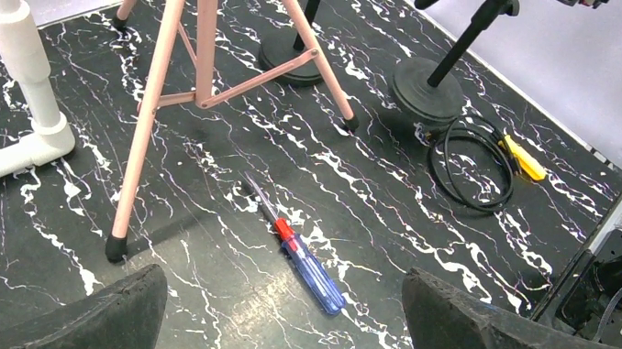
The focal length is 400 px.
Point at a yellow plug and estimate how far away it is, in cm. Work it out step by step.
Location: (529, 165)
Endpoints: (505, 140), (543, 178)
Span in the image = sqrt((543 - 505)^2 + (178 - 140)^2) = 54 px
True span ≈ 7.9 cm
Distance = focal length * true span / span in the image = 400 * 7.9 / 54 = 58.5 cm
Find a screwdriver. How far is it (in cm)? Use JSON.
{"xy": [314, 274], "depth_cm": 43.0}
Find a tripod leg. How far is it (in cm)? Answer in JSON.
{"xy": [165, 52], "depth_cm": 32.5}
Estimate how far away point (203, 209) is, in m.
0.456
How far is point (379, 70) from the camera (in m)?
0.638
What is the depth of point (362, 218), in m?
0.496
